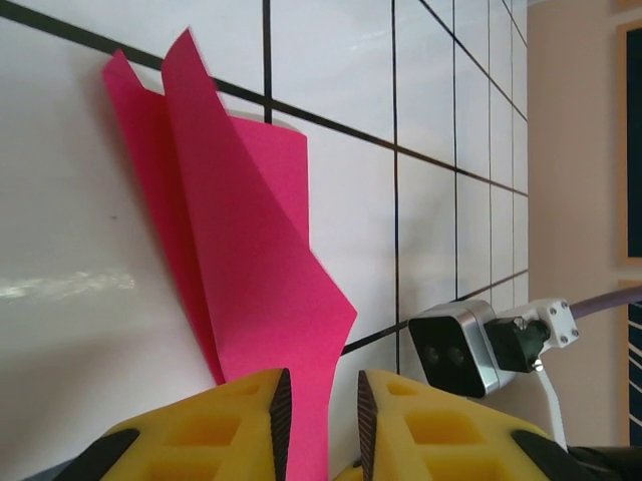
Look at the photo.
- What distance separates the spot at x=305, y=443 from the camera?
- About 153 mm.
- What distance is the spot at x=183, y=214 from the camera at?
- About 113 mm.
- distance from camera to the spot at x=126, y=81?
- About 99 mm.
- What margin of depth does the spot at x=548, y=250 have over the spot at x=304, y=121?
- About 420 mm.
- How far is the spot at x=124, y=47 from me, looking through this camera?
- About 100 mm.
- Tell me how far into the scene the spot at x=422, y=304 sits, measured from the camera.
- About 251 mm.
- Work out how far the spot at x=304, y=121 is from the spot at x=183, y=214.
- About 68 mm.
